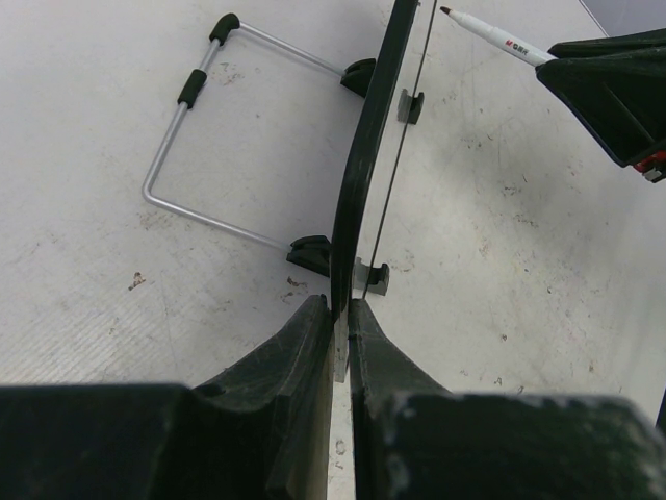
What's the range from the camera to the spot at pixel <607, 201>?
Its depth is about 48.9 centimetres.
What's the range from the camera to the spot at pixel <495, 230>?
Its depth is about 39.9 centimetres.
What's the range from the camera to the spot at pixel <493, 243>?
Its depth is about 39.3 centimetres.
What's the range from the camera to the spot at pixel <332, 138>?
Its depth is about 35.0 centimetres.
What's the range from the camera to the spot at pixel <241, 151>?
Its depth is about 31.4 centimetres.
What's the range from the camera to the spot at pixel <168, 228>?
Its depth is about 27.8 centimetres.
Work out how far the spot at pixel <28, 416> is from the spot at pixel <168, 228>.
Best guess: 25.8 centimetres.
